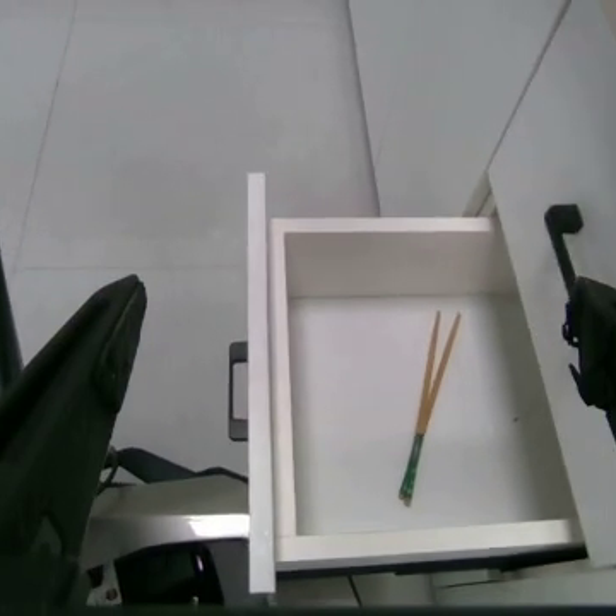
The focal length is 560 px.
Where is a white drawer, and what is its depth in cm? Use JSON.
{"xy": [353, 276], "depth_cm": 65.0}
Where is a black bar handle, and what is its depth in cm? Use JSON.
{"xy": [562, 214], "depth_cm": 40.1}
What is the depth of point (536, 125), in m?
0.462
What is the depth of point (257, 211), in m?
0.525
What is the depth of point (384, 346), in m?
0.657
